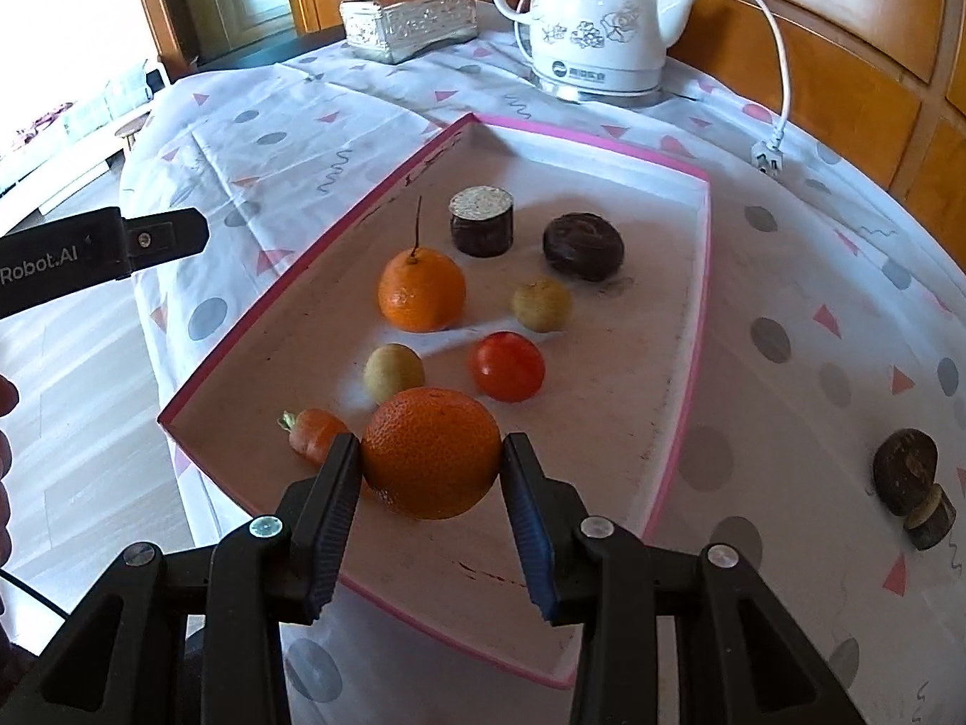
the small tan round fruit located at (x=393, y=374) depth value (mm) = 172
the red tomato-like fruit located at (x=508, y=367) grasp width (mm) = 31
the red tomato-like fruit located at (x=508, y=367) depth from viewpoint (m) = 0.170
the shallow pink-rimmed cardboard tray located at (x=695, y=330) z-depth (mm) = 165
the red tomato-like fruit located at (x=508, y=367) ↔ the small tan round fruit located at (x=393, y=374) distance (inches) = 1.8
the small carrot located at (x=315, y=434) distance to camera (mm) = 160
